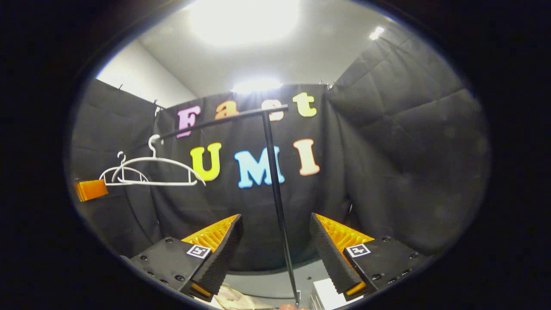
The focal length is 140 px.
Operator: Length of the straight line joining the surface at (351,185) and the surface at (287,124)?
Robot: Best guess: 77.5 centimetres.
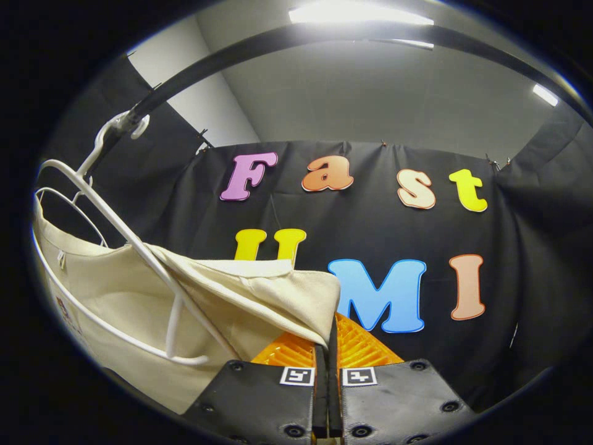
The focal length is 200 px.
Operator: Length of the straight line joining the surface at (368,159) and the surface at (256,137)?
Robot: Best guess: 239.3 centimetres.
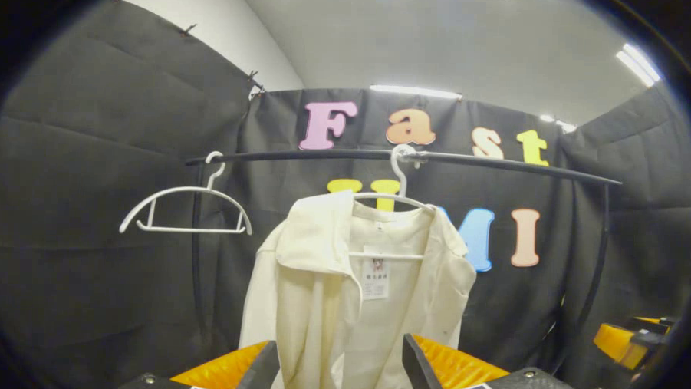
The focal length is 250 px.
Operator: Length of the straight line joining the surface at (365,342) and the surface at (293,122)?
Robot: Best guess: 131.6 centimetres.
